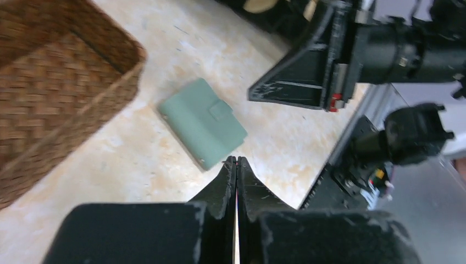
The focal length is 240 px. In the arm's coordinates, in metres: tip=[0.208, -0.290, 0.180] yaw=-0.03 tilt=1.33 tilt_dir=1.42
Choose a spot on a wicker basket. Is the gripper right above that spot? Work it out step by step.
Wicker basket: pixel (72, 58)
Spot straight below the gripper: (176, 200)
Gap right in the image ≈ -0.145 m
Gap up in the image ≈ 0.151 m
Image right, in the arm's axes = (cos(yaw), sin(yaw)) = (cos(-0.03), sin(-0.03)) = (1.000, -0.030)
Image up, in the arm's axes = (-sin(yaw), cos(yaw)) = (0.030, 1.000)
Move = gap right * image right + gap up * image up = -0.145 * (1.000, -0.030) + 0.151 * (0.030, 1.000) = (-0.140, 0.155) m
Goal = tip + move = (0.208, -0.290) + (-0.140, 0.155) = (0.068, -0.135) m
Length of the move = sqrt((-0.140)^2 + 0.155^2) = 0.209 m
Lined up (within 0.02 m)? 0.209 >= 0.02, so no
